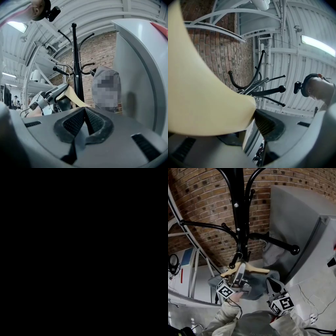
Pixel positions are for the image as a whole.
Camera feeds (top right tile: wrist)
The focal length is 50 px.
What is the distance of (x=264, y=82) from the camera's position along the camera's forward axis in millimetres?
338

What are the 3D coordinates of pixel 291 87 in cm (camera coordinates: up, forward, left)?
(-10.1, 118.9, -111.0)

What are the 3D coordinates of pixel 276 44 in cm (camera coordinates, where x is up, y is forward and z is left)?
(115.5, 116.3, -73.1)

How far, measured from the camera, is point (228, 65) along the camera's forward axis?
618mm

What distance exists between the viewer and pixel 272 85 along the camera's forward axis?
164.9 centimetres

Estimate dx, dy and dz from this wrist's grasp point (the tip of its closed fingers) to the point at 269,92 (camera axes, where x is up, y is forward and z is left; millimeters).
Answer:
(29, 28, -49)

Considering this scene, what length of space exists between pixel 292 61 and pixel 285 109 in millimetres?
1653

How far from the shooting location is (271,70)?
4.970ft

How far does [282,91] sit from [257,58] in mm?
1472

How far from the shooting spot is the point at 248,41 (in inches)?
35.64

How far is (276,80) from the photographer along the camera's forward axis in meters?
1.53

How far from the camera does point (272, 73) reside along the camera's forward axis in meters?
1.52

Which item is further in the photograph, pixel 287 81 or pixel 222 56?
pixel 287 81

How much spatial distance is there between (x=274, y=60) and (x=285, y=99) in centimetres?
135.8

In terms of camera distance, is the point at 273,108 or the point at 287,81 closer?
the point at 287,81

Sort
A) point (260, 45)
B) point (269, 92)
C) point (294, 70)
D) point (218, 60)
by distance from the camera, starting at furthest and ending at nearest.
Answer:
point (294, 70)
point (260, 45)
point (218, 60)
point (269, 92)

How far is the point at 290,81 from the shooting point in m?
1.33

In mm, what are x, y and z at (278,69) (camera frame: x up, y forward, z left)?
(448, 1413, -814)

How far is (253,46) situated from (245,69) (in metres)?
0.73

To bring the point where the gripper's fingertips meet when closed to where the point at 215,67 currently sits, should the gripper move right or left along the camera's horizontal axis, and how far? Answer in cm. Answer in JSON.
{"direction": "left", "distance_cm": 40.9}

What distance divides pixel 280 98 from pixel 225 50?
2.07 m

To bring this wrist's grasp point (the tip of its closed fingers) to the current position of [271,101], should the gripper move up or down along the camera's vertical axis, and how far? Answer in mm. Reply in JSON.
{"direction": "down", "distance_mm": 661}

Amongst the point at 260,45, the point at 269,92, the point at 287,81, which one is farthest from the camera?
the point at 287,81

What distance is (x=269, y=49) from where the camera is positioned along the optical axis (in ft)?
3.20

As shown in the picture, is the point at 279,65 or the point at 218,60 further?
the point at 279,65

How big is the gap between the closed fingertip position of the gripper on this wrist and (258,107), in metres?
1.86

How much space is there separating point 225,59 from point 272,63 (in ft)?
4.42
